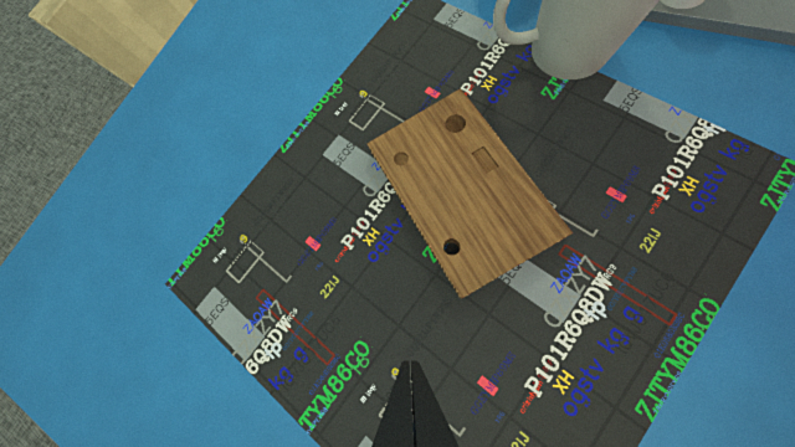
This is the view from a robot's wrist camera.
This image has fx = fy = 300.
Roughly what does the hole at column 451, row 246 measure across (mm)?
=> 14mm
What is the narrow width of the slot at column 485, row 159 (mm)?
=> 13mm
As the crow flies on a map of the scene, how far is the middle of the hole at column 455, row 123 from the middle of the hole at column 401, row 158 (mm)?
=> 59mm
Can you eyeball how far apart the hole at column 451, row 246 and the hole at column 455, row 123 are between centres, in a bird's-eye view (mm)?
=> 113mm
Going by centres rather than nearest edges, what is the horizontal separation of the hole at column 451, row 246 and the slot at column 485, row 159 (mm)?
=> 82mm
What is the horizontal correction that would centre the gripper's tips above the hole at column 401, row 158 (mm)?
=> 144mm
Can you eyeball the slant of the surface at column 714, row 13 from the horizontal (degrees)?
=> 1 deg
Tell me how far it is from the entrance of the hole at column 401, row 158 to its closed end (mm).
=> 5mm
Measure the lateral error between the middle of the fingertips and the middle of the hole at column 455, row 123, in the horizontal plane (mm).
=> 176mm
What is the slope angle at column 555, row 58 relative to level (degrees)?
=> 84 deg
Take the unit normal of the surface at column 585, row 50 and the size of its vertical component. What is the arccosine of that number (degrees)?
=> 85 deg
